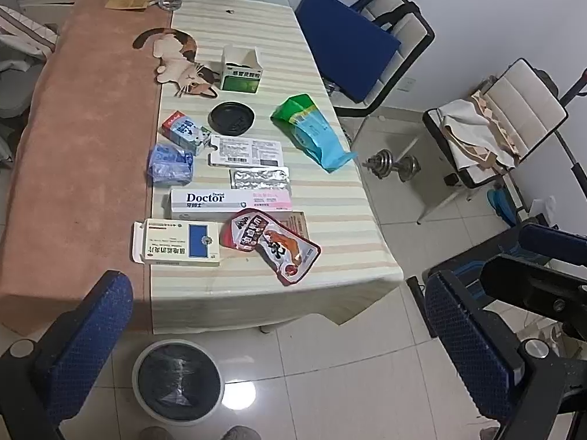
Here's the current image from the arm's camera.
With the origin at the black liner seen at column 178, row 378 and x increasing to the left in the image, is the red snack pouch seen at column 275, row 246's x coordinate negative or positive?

Negative

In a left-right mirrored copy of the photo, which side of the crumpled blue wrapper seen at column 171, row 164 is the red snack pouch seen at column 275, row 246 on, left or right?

Left

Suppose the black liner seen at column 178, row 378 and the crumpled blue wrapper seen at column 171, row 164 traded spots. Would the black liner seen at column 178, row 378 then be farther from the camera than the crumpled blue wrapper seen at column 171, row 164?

No

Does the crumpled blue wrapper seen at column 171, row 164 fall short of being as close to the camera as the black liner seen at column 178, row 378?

No

